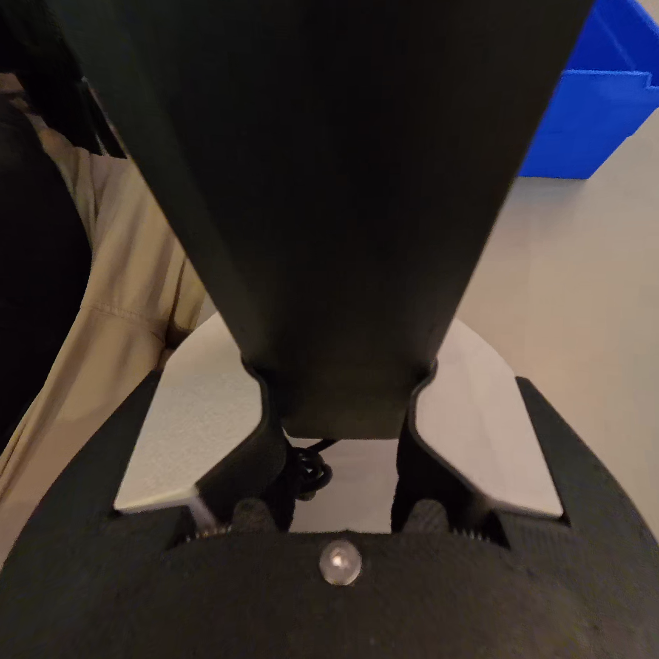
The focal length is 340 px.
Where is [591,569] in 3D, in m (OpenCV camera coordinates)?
(0.040, 0.037, 0.052)

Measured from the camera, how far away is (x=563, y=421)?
0.246 ft

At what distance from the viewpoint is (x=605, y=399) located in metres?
0.238

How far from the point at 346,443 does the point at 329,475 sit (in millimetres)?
43

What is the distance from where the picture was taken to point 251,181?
4.7 centimetres

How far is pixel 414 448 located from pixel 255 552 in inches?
1.42

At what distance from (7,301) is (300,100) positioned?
0.883ft

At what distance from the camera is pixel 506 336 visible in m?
0.263

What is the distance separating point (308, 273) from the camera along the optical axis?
61 mm

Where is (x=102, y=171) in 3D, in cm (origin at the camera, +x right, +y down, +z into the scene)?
(-22.3, -15.6, 34.4)

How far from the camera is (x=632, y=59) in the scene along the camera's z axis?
298 mm

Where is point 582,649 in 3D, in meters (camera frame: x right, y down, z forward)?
(0.031, 0.039, 0.041)

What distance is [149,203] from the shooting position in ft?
1.087

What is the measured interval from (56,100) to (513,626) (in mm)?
533

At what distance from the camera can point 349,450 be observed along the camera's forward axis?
226mm

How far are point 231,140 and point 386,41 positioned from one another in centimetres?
2.1

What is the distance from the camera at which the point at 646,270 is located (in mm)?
290
